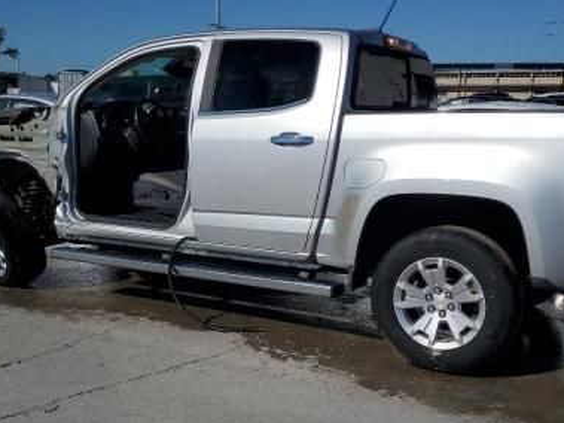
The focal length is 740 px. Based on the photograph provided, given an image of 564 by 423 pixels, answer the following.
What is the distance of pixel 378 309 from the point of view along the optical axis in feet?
14.2

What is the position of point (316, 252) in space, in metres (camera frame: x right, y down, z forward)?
(0.21, 0.25, 4.57)

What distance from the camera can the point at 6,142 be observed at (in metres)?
6.18

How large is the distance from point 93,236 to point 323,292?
2029mm

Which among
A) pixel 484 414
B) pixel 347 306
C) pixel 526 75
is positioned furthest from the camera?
pixel 526 75

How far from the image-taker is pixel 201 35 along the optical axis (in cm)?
508

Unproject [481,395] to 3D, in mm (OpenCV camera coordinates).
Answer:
(1083, 998, 3986)

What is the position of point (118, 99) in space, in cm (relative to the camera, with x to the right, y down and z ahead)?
(-137, -94, 621)

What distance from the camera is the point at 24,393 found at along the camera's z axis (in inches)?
156

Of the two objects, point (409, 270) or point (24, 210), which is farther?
point (24, 210)

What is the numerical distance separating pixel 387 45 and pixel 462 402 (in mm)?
2404

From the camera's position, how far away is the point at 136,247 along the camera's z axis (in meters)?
5.39

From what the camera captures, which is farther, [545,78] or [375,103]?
[545,78]

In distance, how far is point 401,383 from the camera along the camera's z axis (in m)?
4.15

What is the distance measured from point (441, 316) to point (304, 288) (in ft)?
2.72

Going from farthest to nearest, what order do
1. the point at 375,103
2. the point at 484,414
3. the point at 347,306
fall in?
1. the point at 347,306
2. the point at 375,103
3. the point at 484,414

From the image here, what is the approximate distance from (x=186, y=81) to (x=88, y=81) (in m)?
0.86

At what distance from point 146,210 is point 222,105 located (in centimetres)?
142

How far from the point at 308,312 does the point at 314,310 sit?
0.21ft

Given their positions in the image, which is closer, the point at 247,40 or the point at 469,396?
the point at 469,396

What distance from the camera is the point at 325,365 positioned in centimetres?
444

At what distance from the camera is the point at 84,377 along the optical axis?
4196 mm

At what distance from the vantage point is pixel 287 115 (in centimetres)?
455
